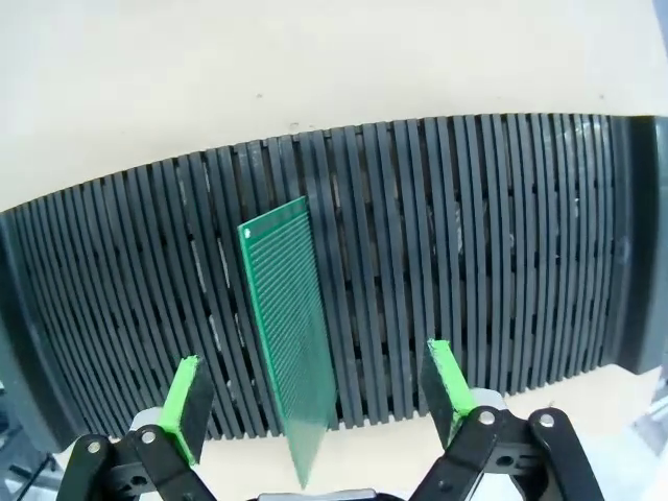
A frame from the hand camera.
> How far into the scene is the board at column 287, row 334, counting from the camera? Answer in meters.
Depth: 0.151 meters.
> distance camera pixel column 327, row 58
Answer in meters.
It's 0.190 meters away.
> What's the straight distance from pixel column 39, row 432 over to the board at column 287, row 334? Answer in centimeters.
I get 22.8 centimeters.
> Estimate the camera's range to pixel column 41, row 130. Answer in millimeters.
That's 190 millimeters.
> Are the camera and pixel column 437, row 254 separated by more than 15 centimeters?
Yep
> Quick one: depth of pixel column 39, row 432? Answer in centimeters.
Maybe 19.7 centimeters.
